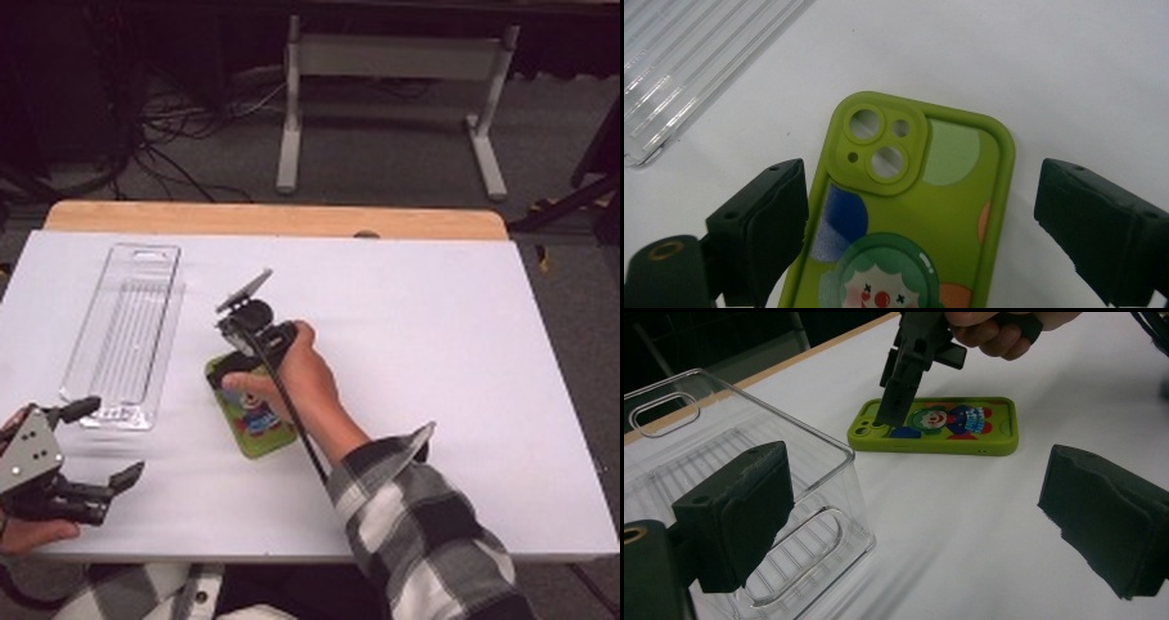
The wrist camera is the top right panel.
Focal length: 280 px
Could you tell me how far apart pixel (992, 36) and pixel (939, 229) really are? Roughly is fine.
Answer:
91 millimeters
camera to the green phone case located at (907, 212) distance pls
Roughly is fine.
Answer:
110 millimeters
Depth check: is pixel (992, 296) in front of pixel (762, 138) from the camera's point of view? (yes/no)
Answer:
Yes
